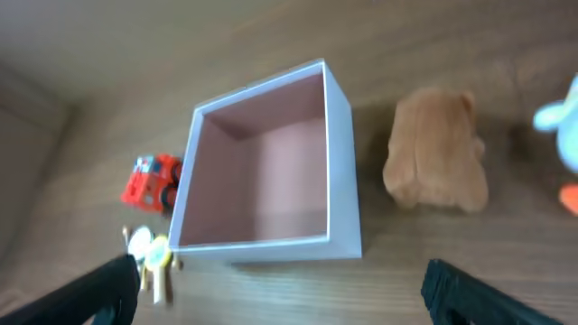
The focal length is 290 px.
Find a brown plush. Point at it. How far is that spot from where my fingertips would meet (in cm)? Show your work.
Where the fingertips would meet: at (285, 269), depth: about 9.5 cm
Brown plush: at (433, 149), depth: about 22.6 cm
Ahead = object depth - fingertip depth = 22.6 - 9.5 = 13.1 cm
Right of the fingertips: about 11.5 cm
Down from the fingertips: about -4.4 cm
Distance = sqrt(ahead^2 + right^2 + down^2) = sqrt(13.1^2 + 11.5^2 + (-4.4)^2) = 18.0 cm
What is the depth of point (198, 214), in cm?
35.3
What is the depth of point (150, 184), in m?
0.441
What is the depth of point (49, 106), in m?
0.892
